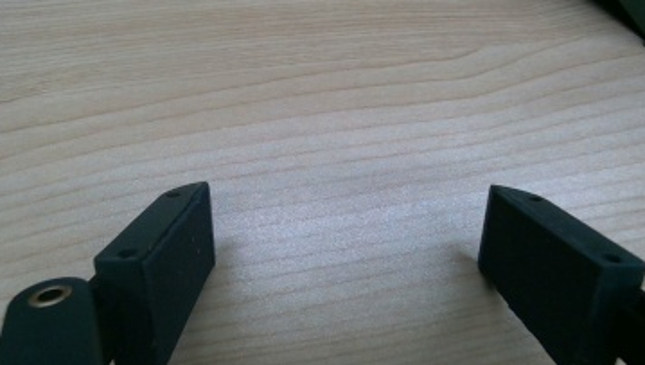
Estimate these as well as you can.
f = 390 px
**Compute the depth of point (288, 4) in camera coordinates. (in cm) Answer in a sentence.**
The camera is 15.7 cm from point (288, 4).

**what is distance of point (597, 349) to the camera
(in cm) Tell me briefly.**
Estimated at 6.5 cm.

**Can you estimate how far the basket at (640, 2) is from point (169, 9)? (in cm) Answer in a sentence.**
That's roughly 17.7 cm.

